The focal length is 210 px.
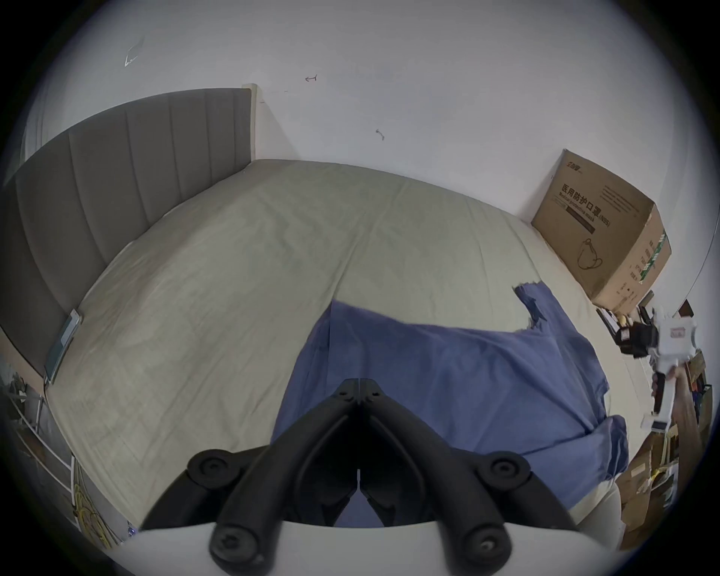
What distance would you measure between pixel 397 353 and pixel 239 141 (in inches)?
38.14

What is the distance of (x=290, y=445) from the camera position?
0.05 meters

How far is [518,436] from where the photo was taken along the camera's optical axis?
18.2 cm

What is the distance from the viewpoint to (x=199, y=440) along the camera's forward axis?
0.14 metres

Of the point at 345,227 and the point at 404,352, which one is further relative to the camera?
the point at 345,227

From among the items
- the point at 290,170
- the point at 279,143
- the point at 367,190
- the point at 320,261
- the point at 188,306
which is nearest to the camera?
the point at 188,306

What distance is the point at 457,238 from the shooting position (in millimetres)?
515

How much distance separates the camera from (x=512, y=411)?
212 millimetres

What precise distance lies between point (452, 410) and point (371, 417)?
0.19m

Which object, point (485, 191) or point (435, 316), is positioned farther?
point (485, 191)

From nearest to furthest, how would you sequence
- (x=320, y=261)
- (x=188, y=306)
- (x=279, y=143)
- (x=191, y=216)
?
(x=188, y=306), (x=320, y=261), (x=191, y=216), (x=279, y=143)

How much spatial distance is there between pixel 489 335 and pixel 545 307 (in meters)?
0.25

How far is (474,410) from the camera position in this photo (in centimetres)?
21.1

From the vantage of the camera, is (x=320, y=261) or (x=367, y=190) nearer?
(x=320, y=261)

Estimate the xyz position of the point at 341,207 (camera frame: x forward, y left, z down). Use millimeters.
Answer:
(516, 48, -206)

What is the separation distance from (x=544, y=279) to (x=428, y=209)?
43.0 cm

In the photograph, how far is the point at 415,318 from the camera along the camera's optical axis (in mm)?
304

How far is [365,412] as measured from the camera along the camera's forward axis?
0.08 metres

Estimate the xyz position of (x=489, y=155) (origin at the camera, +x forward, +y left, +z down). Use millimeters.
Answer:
(746, -603, -620)

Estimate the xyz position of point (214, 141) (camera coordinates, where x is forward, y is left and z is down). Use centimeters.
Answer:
(51.1, 51.2, -51.7)

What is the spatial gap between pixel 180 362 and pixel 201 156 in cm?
67.3

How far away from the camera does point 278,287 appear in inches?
11.91

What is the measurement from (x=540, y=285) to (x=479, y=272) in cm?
23.6
